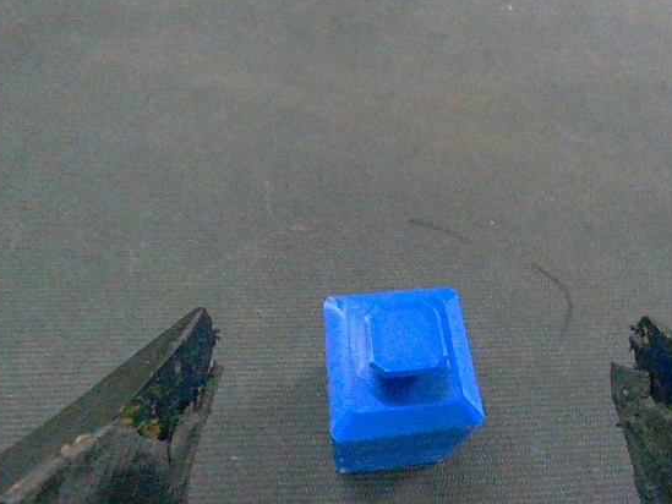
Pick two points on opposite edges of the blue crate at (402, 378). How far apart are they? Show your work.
Actual size ≈ 4.4 cm
Opposite edges: (328, 385), (473, 372)
Size in the image = √((473 − 328)² + (385 − 372)²) = 146 px
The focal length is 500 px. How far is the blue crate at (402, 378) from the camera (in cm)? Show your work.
Depth = focal length × actual size ÷ size in the image = 500 × 4.4 ÷ 146 = 15.1 cm
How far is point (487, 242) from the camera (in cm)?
27.3
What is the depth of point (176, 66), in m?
0.35
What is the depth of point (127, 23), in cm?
37.4
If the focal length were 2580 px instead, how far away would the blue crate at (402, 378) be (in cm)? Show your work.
Depth = focal length × actual size ÷ size in the image = 2580 × 4.4 ÷ 146 = 77.8 cm
